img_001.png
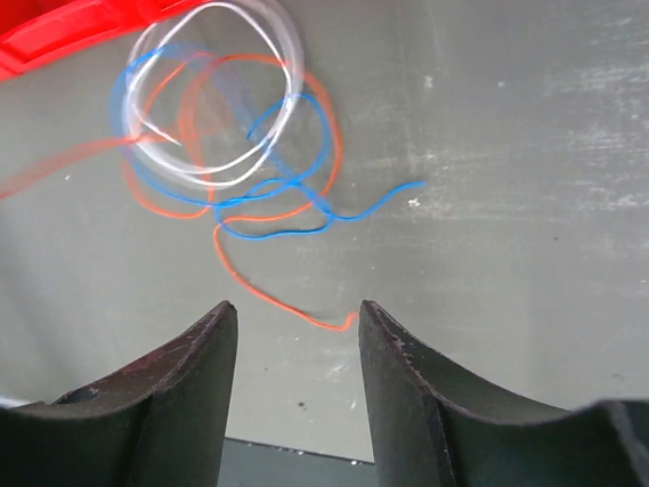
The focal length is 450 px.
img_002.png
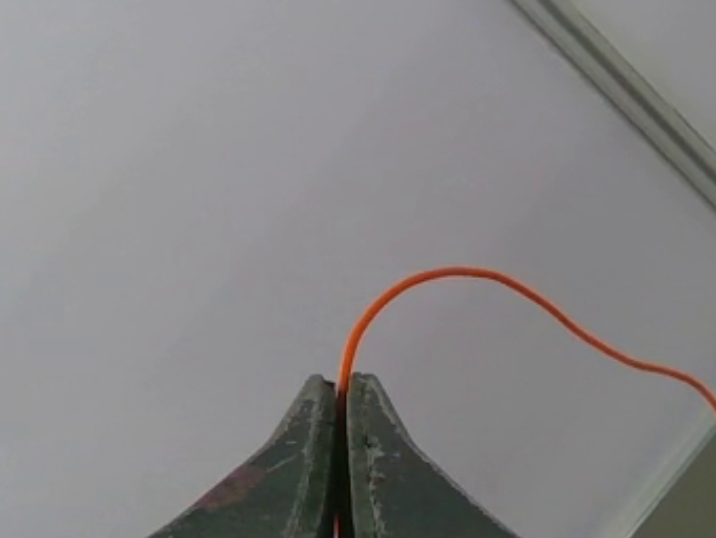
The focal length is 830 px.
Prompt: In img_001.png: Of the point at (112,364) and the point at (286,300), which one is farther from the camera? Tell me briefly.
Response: The point at (112,364), it's more distant.

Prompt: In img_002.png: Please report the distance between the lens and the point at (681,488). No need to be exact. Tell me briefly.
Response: Roughly 31 inches from the viewpoint.

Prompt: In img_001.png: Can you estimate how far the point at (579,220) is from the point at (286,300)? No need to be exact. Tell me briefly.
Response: My estimate is 8 inches.

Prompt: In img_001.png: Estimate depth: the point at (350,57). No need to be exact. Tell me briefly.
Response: About 10 inches from the camera.

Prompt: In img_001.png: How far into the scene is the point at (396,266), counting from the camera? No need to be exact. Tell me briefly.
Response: I'd say 12 inches.

